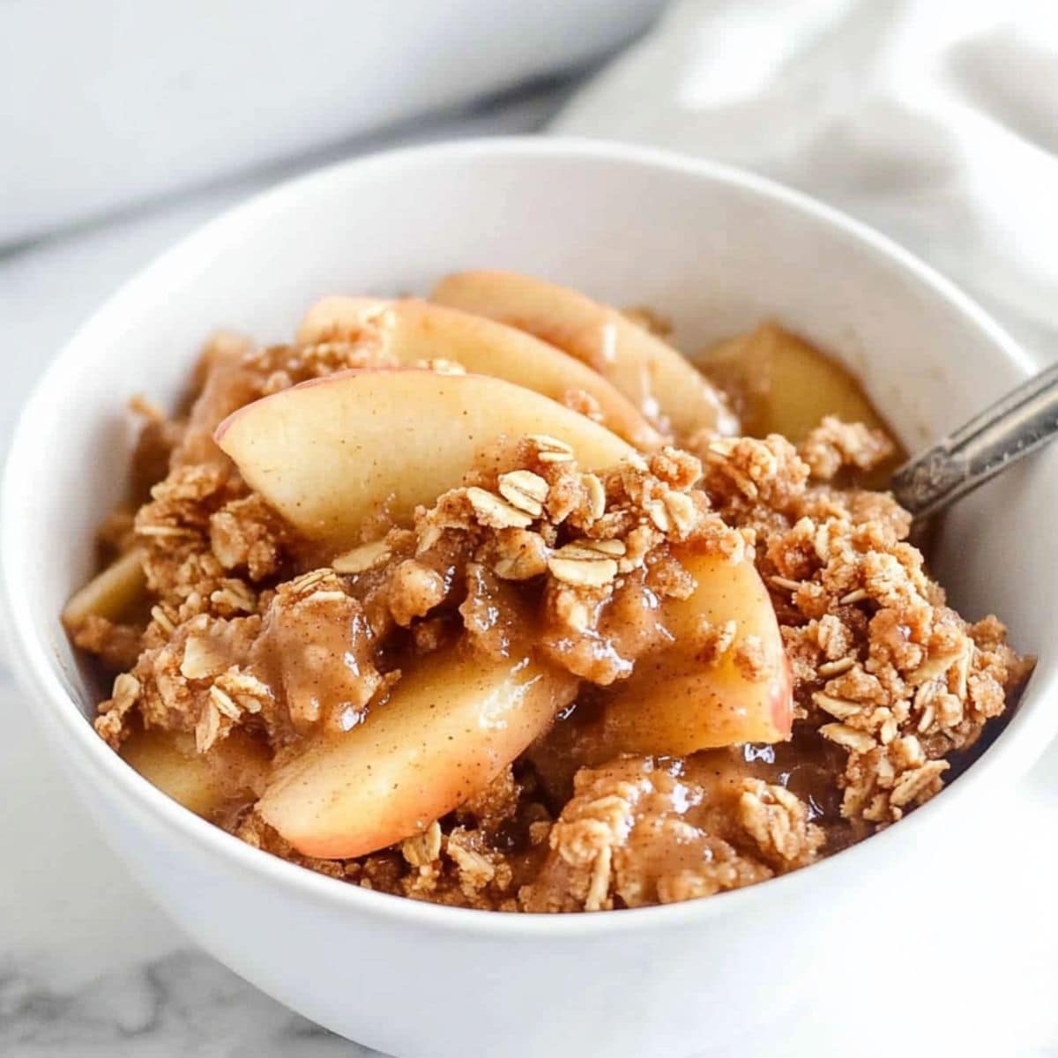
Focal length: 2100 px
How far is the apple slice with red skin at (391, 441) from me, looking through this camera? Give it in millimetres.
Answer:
about 307 mm
